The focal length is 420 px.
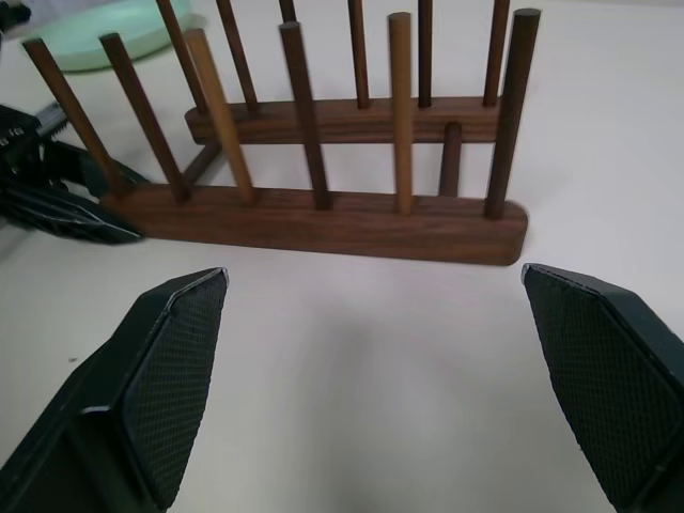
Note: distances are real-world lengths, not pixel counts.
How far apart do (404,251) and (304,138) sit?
0.229 ft

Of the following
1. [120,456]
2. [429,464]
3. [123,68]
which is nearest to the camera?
[120,456]

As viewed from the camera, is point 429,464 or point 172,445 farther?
point 429,464

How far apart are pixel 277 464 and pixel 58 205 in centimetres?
17.9

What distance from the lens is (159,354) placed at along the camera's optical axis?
0.07m

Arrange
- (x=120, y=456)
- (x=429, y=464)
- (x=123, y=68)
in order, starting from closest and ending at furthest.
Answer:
(x=120, y=456)
(x=429, y=464)
(x=123, y=68)

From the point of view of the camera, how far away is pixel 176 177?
21.7 cm

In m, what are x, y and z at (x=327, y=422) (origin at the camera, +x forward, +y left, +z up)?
(0.154, 0.003, -0.061)

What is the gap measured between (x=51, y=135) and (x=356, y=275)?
7.41 inches

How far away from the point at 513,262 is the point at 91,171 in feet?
0.78

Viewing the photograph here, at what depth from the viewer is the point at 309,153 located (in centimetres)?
17.7

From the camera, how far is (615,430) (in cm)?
6.9

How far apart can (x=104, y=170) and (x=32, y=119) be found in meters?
0.05

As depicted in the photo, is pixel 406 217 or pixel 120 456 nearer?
pixel 120 456

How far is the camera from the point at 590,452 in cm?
7.5

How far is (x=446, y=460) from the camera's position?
136mm

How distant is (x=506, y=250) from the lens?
0.595 ft

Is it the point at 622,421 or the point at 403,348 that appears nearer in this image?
the point at 622,421

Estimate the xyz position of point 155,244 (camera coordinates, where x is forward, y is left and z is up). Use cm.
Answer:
(24.2, 10.4, 0.7)

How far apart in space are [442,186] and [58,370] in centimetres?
20.0

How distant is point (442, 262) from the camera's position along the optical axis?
0.20m

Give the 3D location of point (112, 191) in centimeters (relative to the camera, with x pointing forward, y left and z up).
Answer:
(23.5, 12.6, 3.6)

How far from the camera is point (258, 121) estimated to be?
0.959 feet
